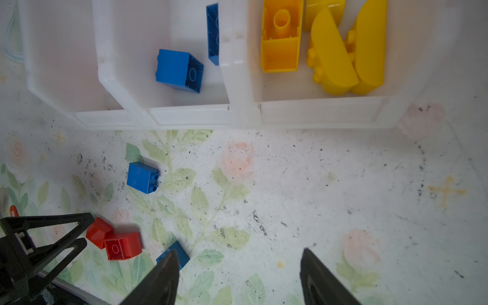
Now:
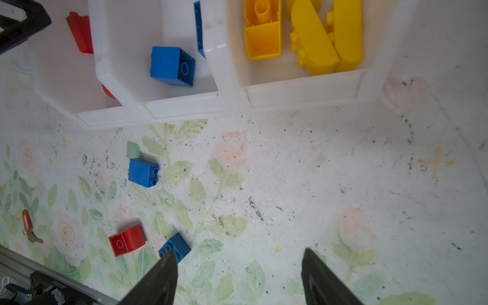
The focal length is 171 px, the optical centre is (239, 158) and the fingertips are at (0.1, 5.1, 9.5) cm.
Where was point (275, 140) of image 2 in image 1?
[284, 155]
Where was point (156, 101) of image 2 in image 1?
[161, 107]
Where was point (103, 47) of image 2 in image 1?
[107, 49]
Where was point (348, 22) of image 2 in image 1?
[370, 43]
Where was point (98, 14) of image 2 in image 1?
[102, 13]
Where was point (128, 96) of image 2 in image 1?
[131, 101]
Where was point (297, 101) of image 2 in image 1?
[312, 121]
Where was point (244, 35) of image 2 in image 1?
[260, 48]
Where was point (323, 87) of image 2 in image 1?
[341, 110]
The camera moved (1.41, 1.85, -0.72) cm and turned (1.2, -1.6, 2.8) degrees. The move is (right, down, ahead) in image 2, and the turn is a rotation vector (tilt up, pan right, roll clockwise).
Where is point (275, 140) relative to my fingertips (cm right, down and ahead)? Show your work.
Match in image 1: (284, 155)
Lens distortion: small
Corrected for the turn = (284, 155) rotated by (-1.2, 1.6, -2.8) degrees = (289, 156)
Disparity in y = 156 - 140 = 16 px
Pixels from centre = 156 - 158 = -2 px
Depth = (focal length * move down - pixels from centre * move ahead) / disparity = (171 * 1.85 - (-2) * (-0.72)) / 16 = (316.35 - 1.44) / 16 = 314.91 / 16 = 19.7 cm
Right of the camera ~ 4.1 cm
Down from the camera ~ -1.9 cm
From the fingertips = (right, down, depth) - fingertips = (4.1, -1.9, 19.7) - (0.1, 5.1, 9.5) = (4.0, -7.0, 10.2) cm
If I closed now, would that point be between the fingertips? no
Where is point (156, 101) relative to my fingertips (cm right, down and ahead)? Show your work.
Match in image 1: (161, 107)
Lens distortion: small
Corrected for the turn = (161, 107) rotated by (-1.2, 1.6, -2.8) degrees = (165, 115)
Disparity in y = 115 - 101 = 14 px
Pixels from centre = 115 - 158 = -43 px
Depth = (focal length * move down - pixels from centre * move ahead) / disparity = (171 * 1.85 - (-43) * (-0.72)) / 14 = (316.35 - 30.96) / 14 = 285.39 / 14 = 20.4 cm
Right of the camera ~ -10.0 cm
Down from the camera ~ -6.4 cm
From the fingertips = (right, down, depth) - fingertips = (-10.0, -6.4, 20.4) - (0.1, 5.1, 9.5) = (-10.1, -11.5, 10.9) cm
If I closed now, would that point be between the fingertips? no
